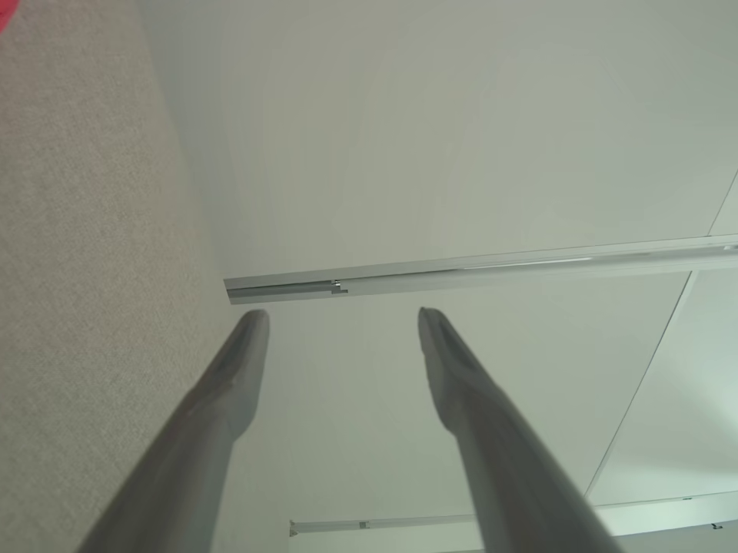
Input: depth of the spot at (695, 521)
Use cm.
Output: about 141.2 centimetres
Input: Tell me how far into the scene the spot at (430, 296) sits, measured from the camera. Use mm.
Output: about 808 millimetres
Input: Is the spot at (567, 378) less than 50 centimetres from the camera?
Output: nope
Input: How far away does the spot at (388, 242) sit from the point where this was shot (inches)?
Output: about 29.0 inches
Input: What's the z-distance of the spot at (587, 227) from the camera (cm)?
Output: about 74.8 centimetres
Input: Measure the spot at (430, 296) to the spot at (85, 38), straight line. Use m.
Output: about 0.691 metres
